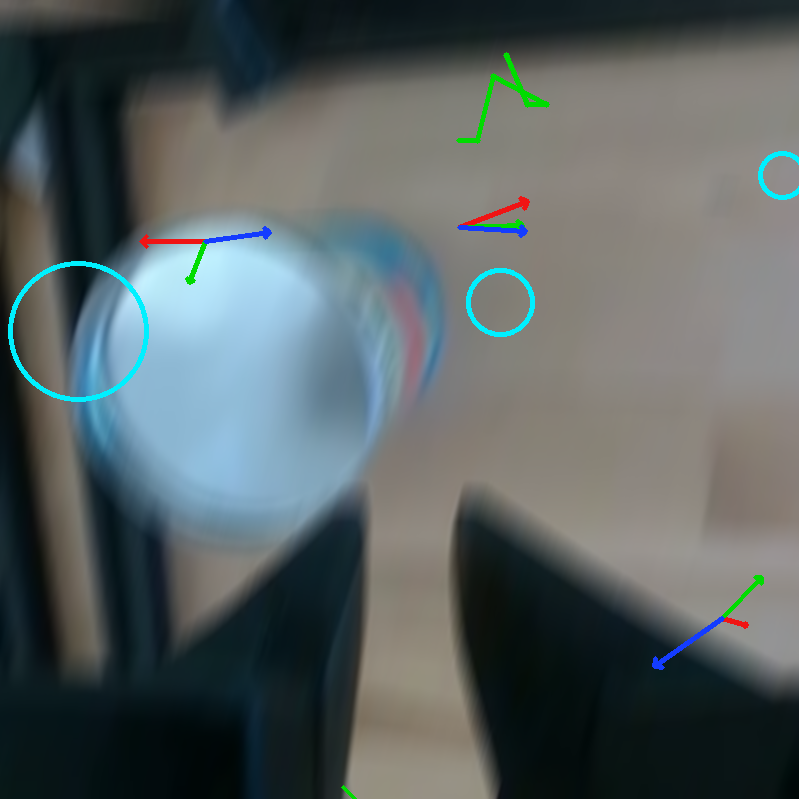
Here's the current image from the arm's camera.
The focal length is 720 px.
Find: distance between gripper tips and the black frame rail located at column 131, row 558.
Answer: about 18.7 centimetres
